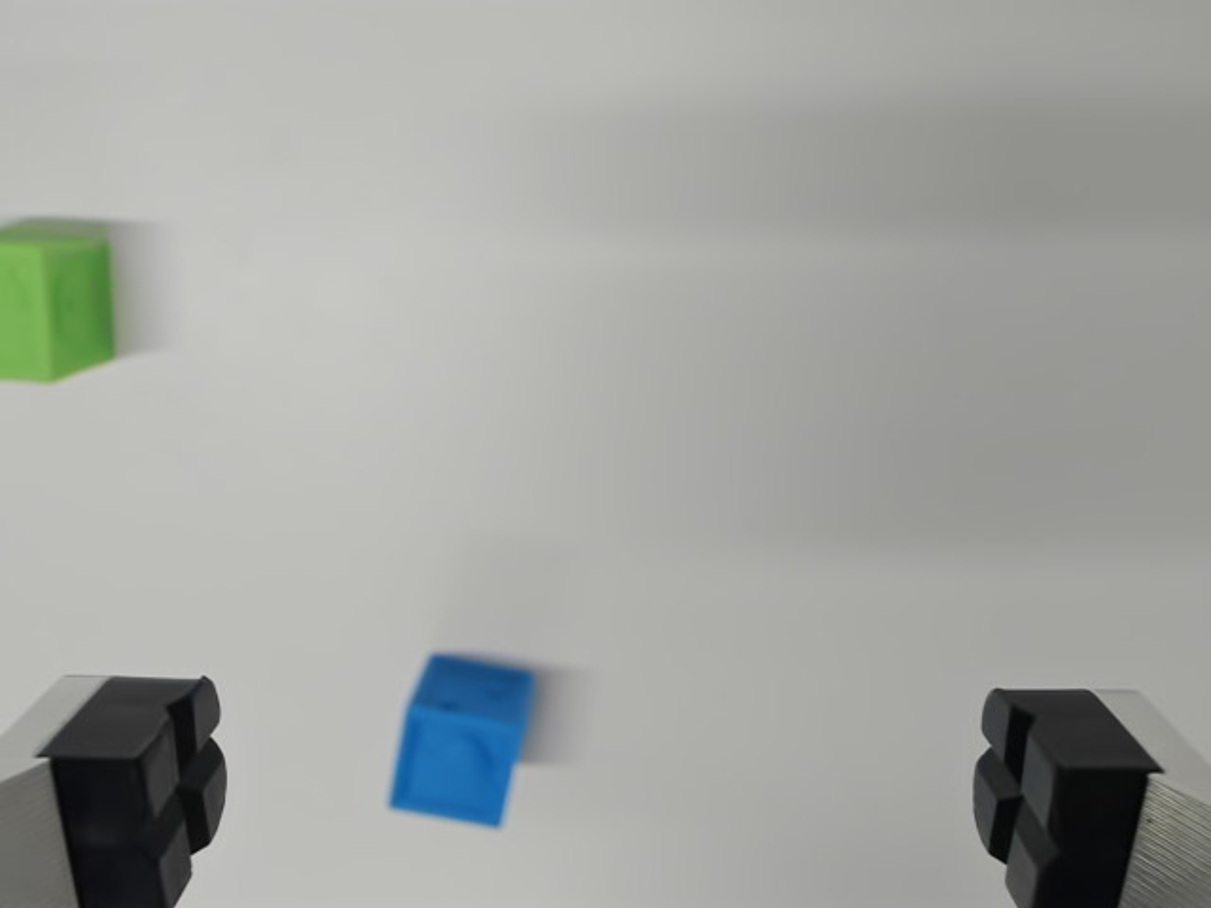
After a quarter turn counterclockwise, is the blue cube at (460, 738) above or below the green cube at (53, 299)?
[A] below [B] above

[B] above

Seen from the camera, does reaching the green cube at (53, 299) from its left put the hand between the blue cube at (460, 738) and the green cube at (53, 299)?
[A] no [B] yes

[A] no

